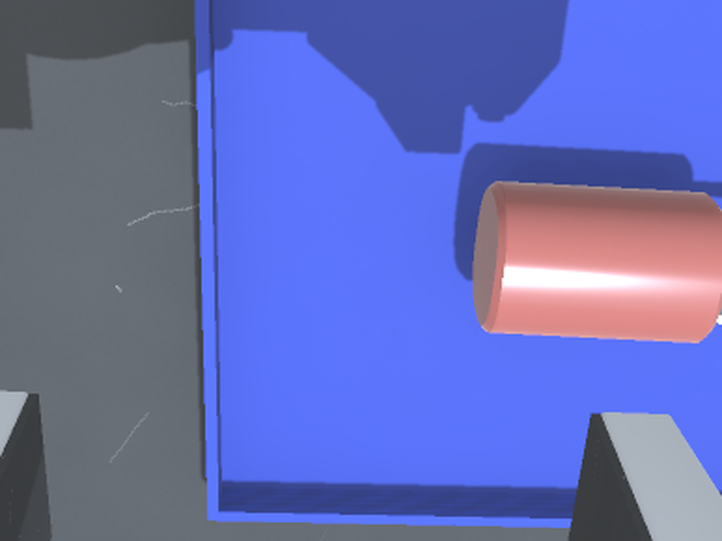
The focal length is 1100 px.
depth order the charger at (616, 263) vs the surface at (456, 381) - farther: The surface at (456, 381)
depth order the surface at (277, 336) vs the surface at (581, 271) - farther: The surface at (277, 336)
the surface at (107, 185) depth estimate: 213 millimetres
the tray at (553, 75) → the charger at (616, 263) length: 37 millimetres
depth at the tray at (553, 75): 204 millimetres
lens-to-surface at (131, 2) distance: 199 millimetres
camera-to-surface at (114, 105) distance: 207 millimetres
